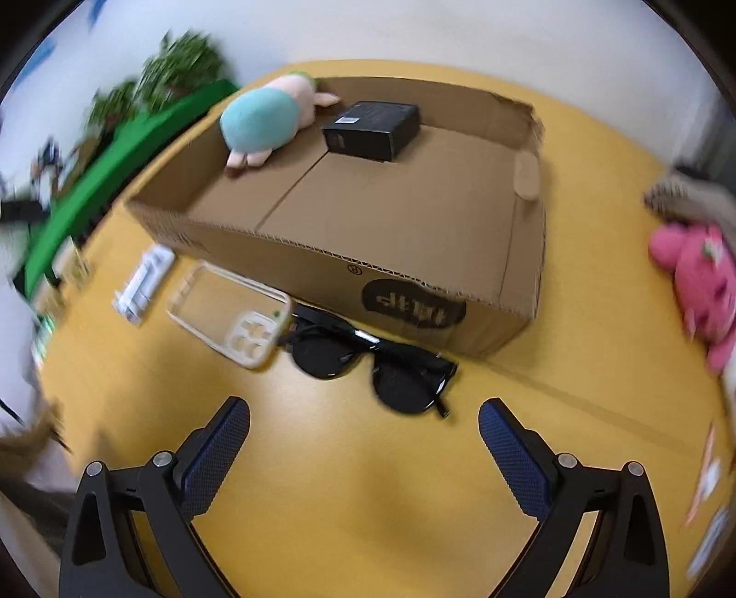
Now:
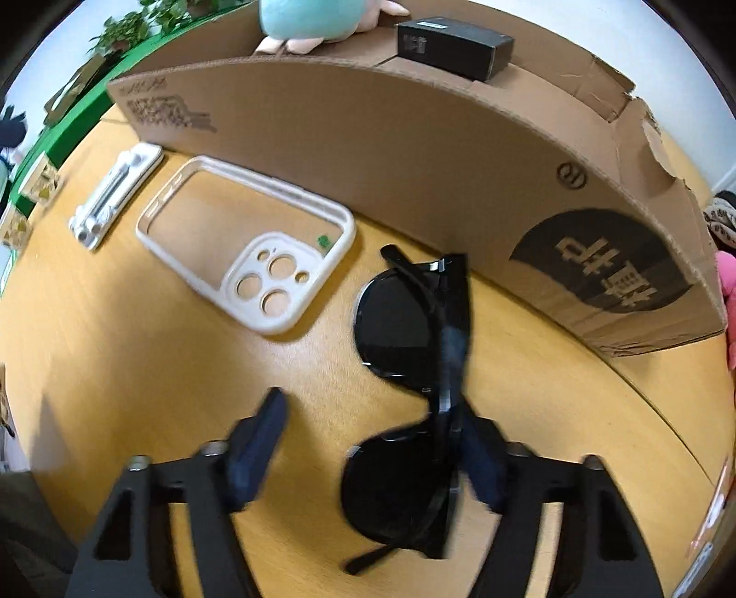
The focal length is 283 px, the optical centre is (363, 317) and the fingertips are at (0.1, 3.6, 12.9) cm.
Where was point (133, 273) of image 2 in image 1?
[169, 338]
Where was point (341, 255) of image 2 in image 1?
[285, 320]
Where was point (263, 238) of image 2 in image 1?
[244, 313]
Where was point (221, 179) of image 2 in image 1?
[217, 277]
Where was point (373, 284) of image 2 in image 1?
[303, 332]
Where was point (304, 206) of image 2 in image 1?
[264, 293]
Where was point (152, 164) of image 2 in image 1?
[168, 263]
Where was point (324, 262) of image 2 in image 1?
[277, 325]
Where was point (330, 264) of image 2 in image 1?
[281, 326]
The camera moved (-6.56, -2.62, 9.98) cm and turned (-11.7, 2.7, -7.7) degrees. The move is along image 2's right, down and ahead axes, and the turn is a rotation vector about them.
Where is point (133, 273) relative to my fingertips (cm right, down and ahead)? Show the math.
Same point in image 1: (169, 338)
Lens distortion: too large to triangulate
Depth by eye ≈ 15.0 cm
Right of the camera ≈ -16.3 cm
Down from the camera ≈ -3.1 cm
From the fingertips = (right, down, depth) − fingertips = (-16.3, -3.1, 15.0) − (0.1, 3.6, 12.9) = (-16.4, -6.7, 2.1) cm
Would the fingertips close on that exact spot? no
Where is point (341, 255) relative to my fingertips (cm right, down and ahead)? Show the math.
Same point in image 1: (285, 320)
Lens distortion: small
Without the rotation = (285, 320) rotated by (11.7, -2.7, 7.7) degrees = (273, 249)
Shift in x = 273 − 341 = -68 px
Pixels from centre = 273 − 363 = -90 px
Depth = (focal length × move right − pixels from centre × move ahead) ÷ shift = (283 × (-6.56) − (-90) × 9.98) ÷ (-68) = (-1856.48 − (-898.2)) ÷ (-68) = -958.28 ÷ (-68) = 14.1 cm
Right of the camera = (x − centre x) × depth ÷ focal length = (341 − 363) × 14.1 ÷ 283 = -1.1 cm
Down from the camera = (y − centre y) × depth ÷ focal length = (255 − 317) × 14.1 ÷ 283 = -3.1 cm
From the fingertips = (right, down, depth) − fingertips = (-1.1, -3.1, 14.1) − (0.1, 3.6, 12.9) = (-1.2, -6.7, 1.2) cm
Would the fingertips close on that exact spot? no
